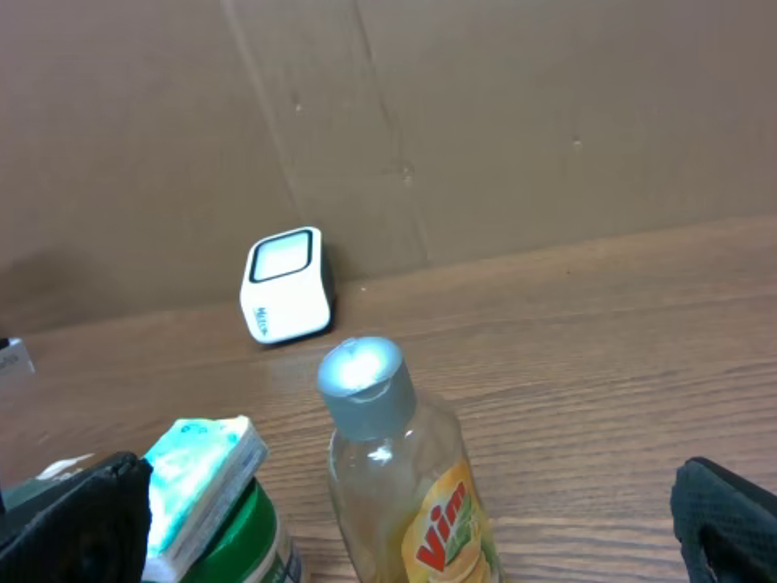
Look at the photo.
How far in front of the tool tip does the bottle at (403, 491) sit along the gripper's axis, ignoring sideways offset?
The axial distance from the jaws to the bottle at (403, 491) is 6.7 cm.
